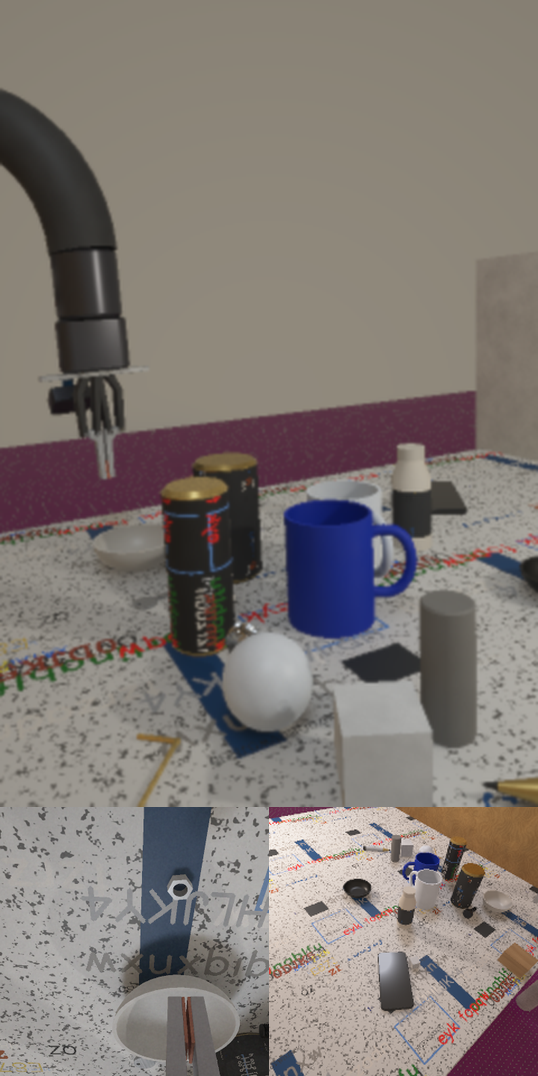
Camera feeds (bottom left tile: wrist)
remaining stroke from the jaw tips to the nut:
0.08 m
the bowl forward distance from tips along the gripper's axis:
0.08 m
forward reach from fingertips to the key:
0.08 m
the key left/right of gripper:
Left
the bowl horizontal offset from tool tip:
Left by 0.02 m
